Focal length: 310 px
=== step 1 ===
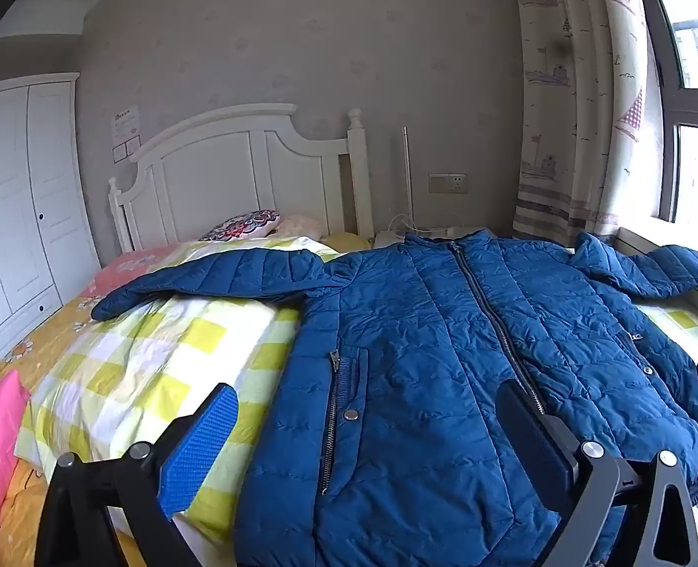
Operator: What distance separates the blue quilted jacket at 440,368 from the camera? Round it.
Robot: 0.28 m
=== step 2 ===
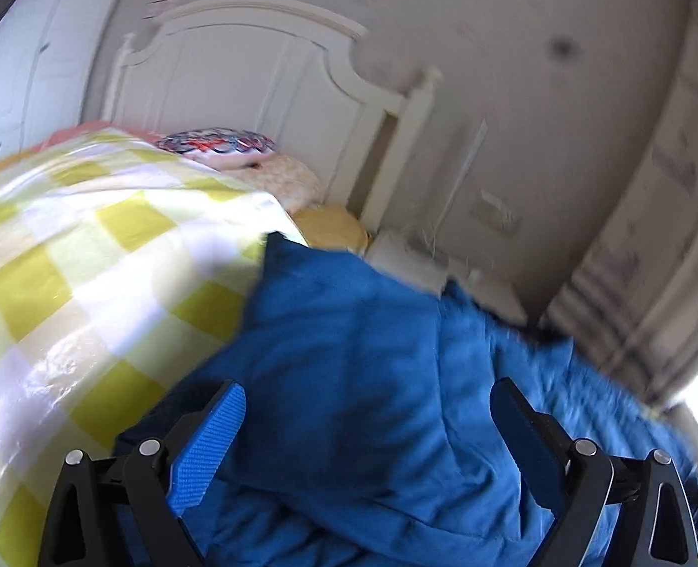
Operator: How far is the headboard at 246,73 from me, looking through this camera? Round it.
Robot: 0.83 m
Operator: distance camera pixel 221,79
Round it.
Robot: 0.85 m
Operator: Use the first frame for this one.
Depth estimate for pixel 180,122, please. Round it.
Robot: 1.17 m
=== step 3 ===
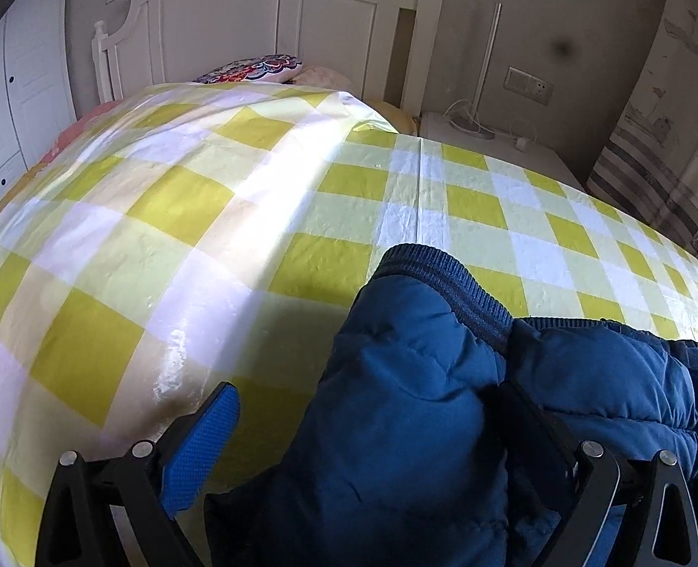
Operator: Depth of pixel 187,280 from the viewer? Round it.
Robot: 0.14 m
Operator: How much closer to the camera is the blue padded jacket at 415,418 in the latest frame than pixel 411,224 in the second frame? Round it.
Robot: 0.88 m
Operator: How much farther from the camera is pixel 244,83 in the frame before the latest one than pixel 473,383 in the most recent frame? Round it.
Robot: 0.75 m
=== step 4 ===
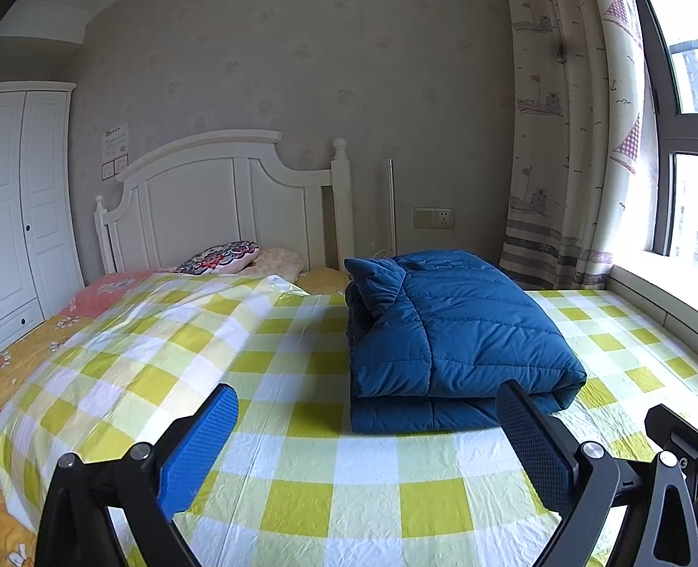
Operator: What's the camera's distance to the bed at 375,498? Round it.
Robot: 0.21 m
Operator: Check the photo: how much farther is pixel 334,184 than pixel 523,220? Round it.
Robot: 0.26 m
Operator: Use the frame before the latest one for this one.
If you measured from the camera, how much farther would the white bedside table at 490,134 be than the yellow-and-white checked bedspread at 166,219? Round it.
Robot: 0.64 m
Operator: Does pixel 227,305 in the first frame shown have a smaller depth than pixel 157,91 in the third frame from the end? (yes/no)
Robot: yes
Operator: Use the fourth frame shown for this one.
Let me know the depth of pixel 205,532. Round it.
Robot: 0.17 m
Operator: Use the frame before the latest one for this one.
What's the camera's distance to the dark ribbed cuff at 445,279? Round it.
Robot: 0.12 m
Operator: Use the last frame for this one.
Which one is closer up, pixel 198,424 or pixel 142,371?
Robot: pixel 198,424
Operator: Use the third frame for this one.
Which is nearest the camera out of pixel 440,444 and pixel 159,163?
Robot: pixel 440,444
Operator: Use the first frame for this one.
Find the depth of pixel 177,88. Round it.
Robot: 1.14 m
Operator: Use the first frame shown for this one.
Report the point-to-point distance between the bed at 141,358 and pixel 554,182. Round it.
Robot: 1.18 m
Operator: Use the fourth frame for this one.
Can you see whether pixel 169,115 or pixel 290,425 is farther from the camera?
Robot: pixel 169,115
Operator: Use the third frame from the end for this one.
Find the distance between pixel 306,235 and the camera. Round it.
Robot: 0.73 m
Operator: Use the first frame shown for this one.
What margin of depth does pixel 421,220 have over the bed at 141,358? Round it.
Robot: 0.98 m
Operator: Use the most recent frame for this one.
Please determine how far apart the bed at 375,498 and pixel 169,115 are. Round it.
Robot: 1.66 m
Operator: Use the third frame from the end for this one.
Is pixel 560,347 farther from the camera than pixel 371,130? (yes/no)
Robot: no
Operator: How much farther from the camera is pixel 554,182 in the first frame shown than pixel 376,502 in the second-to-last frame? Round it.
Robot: 0.77 m
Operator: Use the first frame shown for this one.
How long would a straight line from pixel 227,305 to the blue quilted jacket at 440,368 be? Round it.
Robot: 0.31 m
